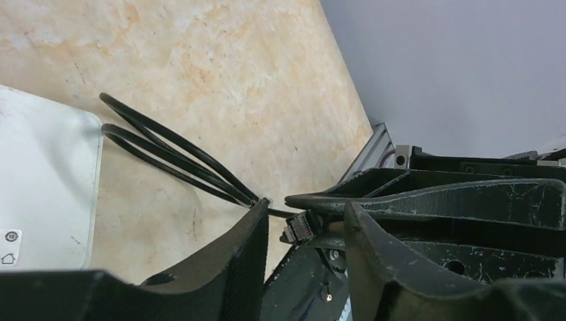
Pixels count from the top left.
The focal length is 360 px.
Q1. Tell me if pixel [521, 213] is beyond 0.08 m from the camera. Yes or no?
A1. yes

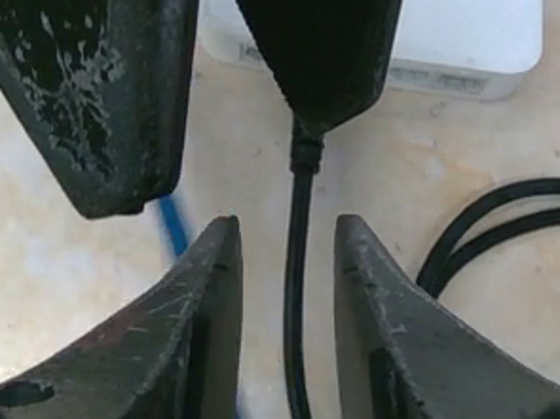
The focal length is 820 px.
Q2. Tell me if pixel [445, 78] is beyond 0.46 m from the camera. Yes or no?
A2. no

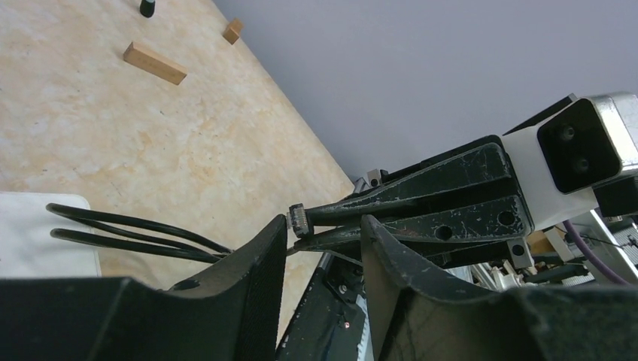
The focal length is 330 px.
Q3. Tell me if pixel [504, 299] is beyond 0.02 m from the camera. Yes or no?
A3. yes

